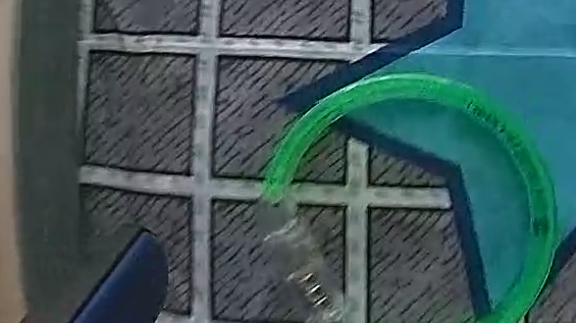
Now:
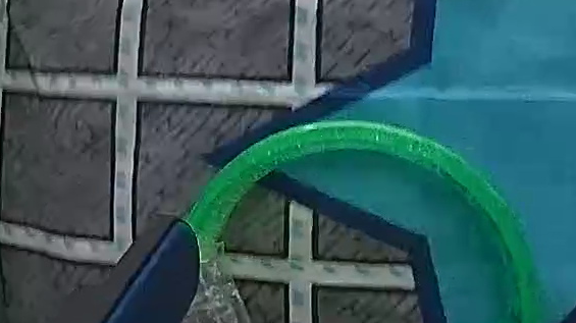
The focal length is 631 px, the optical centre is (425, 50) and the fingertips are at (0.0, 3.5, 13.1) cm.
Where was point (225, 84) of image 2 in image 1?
[295, 42]
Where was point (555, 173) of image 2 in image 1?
[562, 113]
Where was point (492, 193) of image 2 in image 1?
[514, 130]
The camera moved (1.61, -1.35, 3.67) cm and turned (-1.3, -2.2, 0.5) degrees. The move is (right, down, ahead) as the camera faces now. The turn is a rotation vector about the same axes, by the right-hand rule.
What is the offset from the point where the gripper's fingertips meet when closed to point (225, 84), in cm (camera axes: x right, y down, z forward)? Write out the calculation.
In image 1: (295, 42)
Lens distortion: small
With the camera's turn undone = (295, 42) rotated by (1.3, 2.2, -0.5) degrees = (320, 29)
Shift in x = 320 - 225 = 95 px
Pixels from centre = 320 - 425 = -105 px
Depth = (focal length * move right - pixels from centre * move ahead) / shift = (631 * 1.61 - (-105) * 3.67) / 95 = (1015.91 - (-385.35)) / 95 = 1401.26 / 95 = 14.8 cm
Right of the camera = (x - centre x) * depth / focal length = (225 - 425) * 14.8 / 631 = -4.7 cm
Down from the camera = (y - centre y) * depth / focal length = (84 - 50) * 14.8 / 631 = 0.8 cm
From the fingertips = (right, down, depth) - fingertips = (-4.7, 0.8, 14.8) - (0.0, 3.5, 13.1) = (-4.7, -2.7, 1.7) cm
Between the fingers? no
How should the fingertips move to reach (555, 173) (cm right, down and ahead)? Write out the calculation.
In image 1: (562, 113)
Lens distortion: small
With the camera's turn undone = (562, 113) rotated by (1.3, 2.2, -0.5) degrees = (588, 98)
Shift in y = 98 - 173 = -75 px
Pixels from centre = 98 - 50 = 48 px
Depth = (focal length * move down - pixels from centre * move ahead) / shift = (631 * (-1.35) - 48 * 3.67) / (-75) = (-851.85 - 176.16) / (-75) = -1028.01 / (-75) = 13.7 cm
Right of the camera ≈ 2.9 cm
Down from the camera ≈ 2.8 cm
From the fingertips = (right, down, depth) - fingertips = (2.9, 2.8, 13.7) - (0.0, 3.5, 13.1) = (2.9, -0.7, 0.6) cm
Between the fingers? maybe
